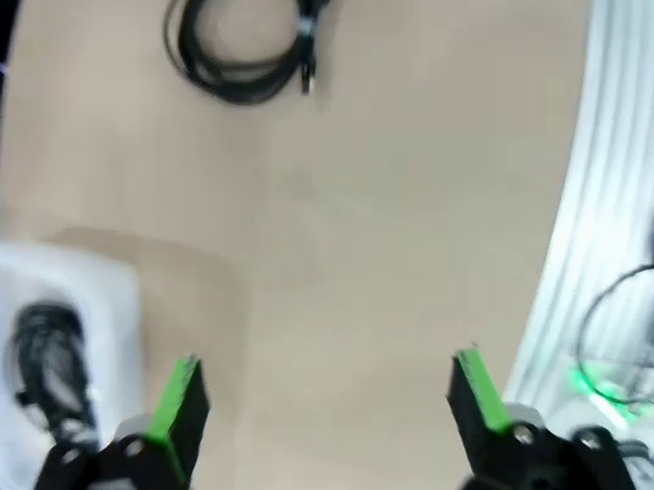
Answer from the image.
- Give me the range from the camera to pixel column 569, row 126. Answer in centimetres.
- 34.4cm
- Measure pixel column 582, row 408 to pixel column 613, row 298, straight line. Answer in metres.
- 0.160m
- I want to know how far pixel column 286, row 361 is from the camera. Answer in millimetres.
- 415mm
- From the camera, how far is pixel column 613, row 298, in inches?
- 20.3in
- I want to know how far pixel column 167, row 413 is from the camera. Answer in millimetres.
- 107mm
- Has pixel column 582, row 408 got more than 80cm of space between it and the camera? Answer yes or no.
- no
